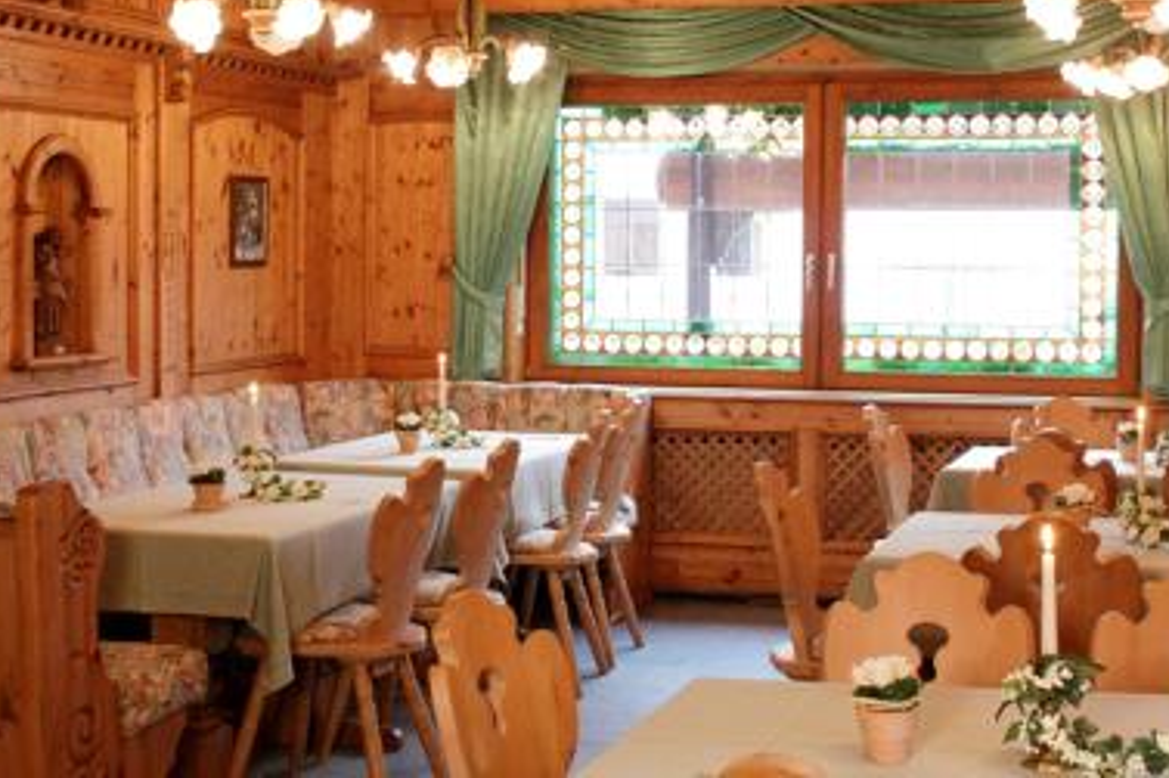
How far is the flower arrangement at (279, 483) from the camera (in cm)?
634.4
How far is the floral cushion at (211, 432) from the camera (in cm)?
791.0
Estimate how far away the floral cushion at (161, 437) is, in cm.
761.3
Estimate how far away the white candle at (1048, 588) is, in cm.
299.4
